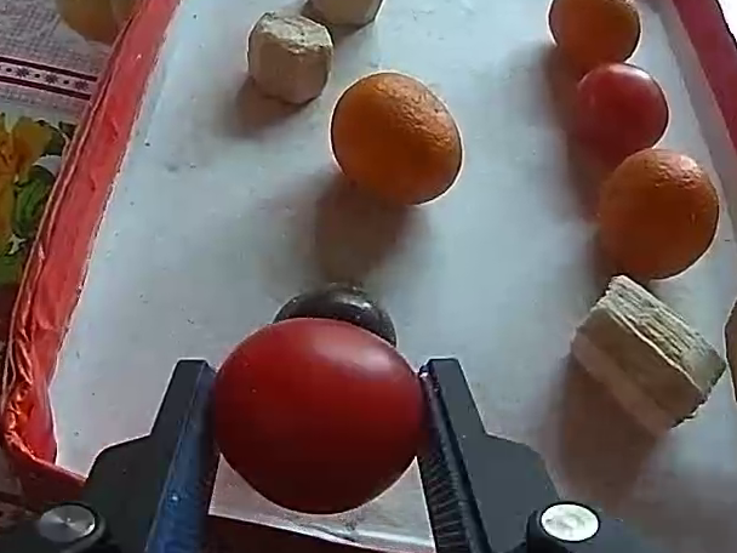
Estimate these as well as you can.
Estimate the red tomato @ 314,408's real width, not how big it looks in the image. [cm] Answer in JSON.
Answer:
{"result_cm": 3.1}
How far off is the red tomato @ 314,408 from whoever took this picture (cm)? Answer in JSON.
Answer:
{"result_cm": 10.3}
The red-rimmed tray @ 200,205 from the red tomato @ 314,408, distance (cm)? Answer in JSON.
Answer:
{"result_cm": 9.6}
